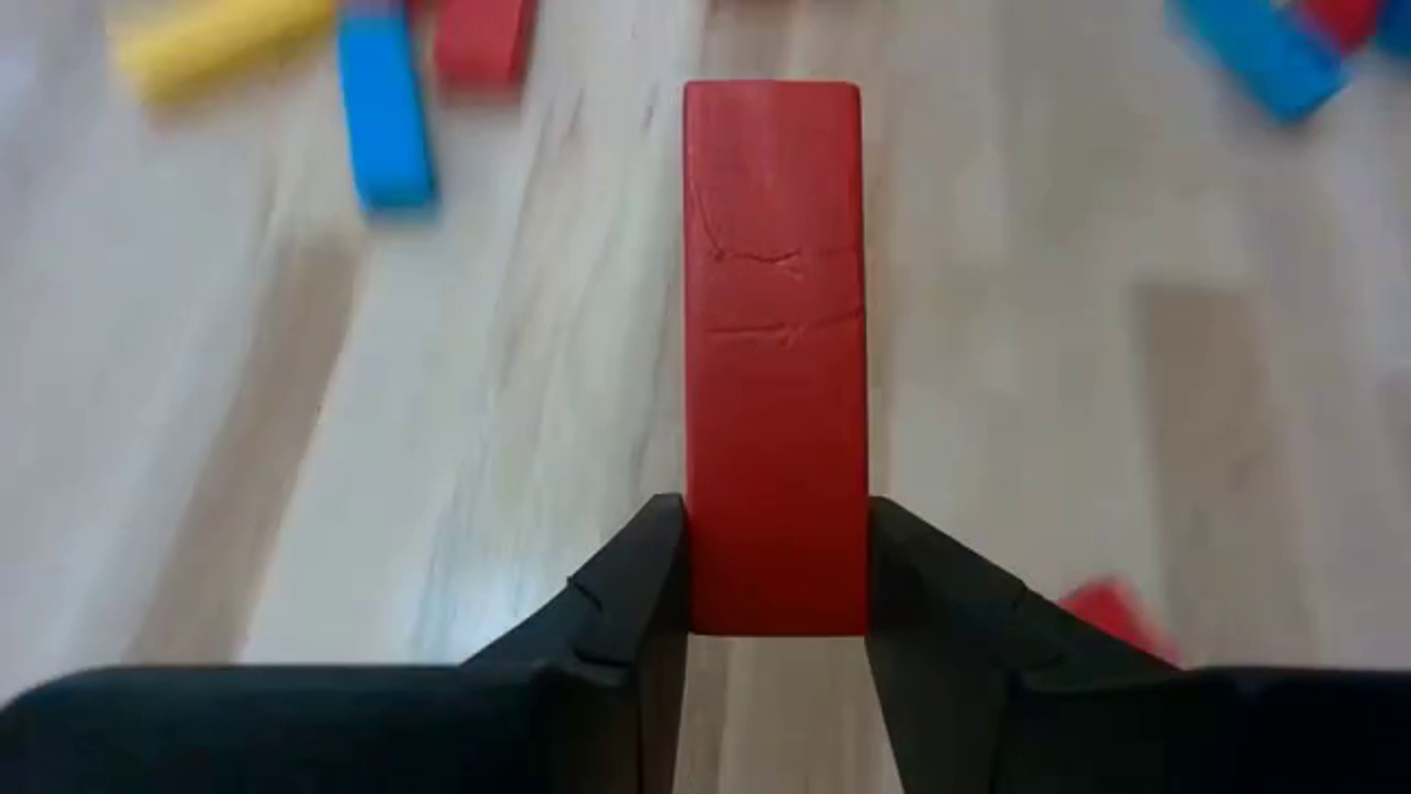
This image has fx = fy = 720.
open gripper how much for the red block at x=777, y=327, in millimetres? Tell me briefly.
Something like 24 mm.
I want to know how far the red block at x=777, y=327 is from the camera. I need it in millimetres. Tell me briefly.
That's 94 mm.
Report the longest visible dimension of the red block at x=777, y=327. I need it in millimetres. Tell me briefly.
It's 73 mm long.
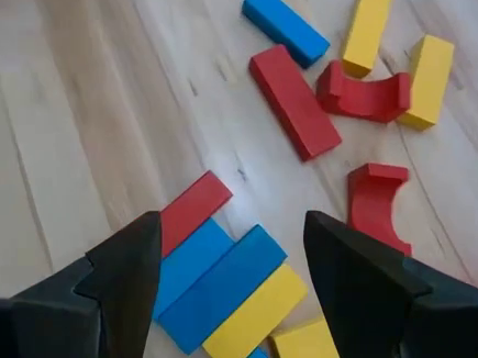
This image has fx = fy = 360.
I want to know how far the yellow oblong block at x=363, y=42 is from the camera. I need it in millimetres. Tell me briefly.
That's 282 mm.
